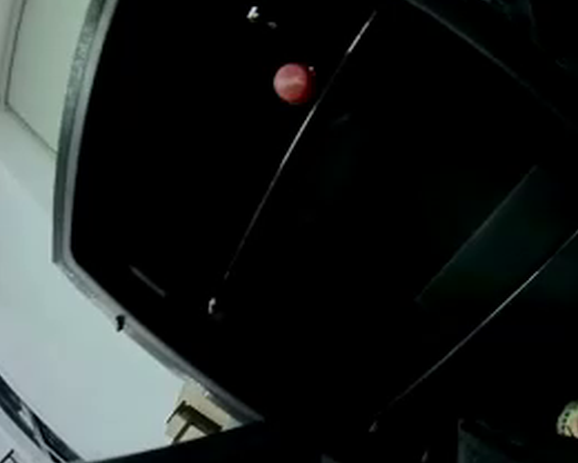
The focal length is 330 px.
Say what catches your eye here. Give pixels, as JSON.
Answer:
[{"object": "shelves", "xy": [519, 292]}]

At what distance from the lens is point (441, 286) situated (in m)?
0.475

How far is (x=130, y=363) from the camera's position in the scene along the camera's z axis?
130.2 cm

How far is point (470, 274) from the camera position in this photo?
1.475 ft

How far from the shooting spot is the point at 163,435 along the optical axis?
1.447 meters

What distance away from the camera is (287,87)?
0.828 feet

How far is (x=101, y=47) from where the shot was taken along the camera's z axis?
227mm
